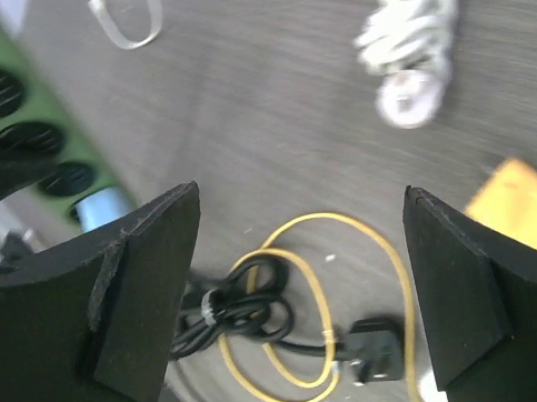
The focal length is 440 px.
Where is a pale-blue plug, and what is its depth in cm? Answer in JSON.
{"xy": [105, 207], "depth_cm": 30.1}
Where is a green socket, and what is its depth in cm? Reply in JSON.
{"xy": [16, 114], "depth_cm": 22.6}
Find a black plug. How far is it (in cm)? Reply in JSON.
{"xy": [377, 355], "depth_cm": 27.1}
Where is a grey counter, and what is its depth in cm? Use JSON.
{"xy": [282, 64], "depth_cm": 35.8}
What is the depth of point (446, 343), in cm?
10.1
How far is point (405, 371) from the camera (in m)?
0.278
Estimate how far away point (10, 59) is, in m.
0.208
